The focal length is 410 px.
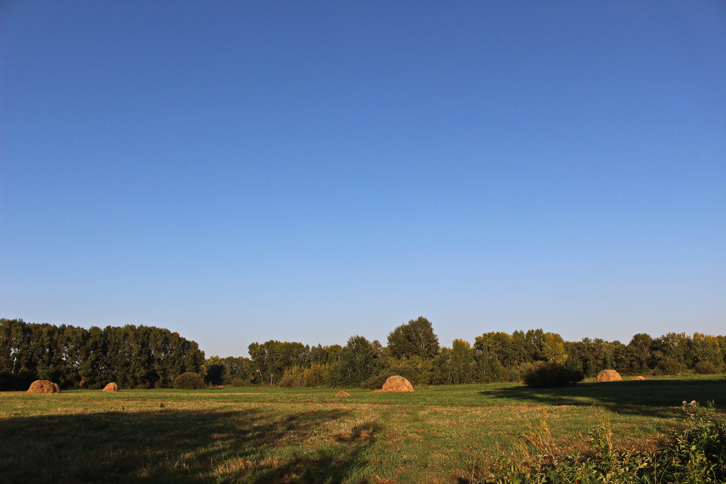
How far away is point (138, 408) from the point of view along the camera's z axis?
23.8 metres

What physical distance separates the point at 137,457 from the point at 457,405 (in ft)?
67.6

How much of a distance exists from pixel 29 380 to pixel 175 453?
245ft

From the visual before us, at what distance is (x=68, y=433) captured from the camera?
42.0 ft

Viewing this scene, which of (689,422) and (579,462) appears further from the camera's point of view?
(689,422)

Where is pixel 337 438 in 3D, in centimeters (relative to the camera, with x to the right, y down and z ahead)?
(-81, 635, 1329)

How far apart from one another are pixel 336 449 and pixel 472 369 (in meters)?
68.0

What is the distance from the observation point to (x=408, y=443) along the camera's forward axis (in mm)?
12555

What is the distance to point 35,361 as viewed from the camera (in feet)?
219

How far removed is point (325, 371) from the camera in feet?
259

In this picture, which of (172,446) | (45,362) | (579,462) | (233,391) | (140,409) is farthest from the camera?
(45,362)

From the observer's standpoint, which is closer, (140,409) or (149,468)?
(149,468)

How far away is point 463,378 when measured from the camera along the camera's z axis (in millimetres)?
72625

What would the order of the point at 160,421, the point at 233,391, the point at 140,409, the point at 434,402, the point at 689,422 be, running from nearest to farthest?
the point at 689,422 < the point at 160,421 < the point at 140,409 < the point at 434,402 < the point at 233,391

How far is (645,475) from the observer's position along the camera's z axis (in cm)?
588

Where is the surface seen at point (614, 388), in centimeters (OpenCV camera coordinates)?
(2285, 1328, 3734)

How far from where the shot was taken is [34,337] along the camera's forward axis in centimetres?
6819

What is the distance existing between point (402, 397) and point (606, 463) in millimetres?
34712

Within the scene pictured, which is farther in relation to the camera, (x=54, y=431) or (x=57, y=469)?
(x=54, y=431)

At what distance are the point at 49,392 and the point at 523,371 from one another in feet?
183

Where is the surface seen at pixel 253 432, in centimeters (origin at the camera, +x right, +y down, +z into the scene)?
(-384, 671, 1445)

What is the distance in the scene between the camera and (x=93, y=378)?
72375 millimetres

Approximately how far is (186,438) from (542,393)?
29.7 metres
